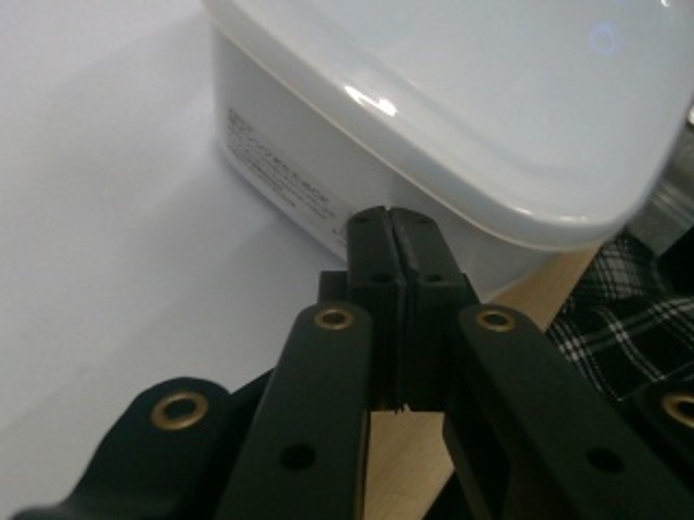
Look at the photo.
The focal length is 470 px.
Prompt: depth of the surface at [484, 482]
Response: It's 6.6 cm away.

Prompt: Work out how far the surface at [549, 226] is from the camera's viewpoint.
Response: 9.2 cm.

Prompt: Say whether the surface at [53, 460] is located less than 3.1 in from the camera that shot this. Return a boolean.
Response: false

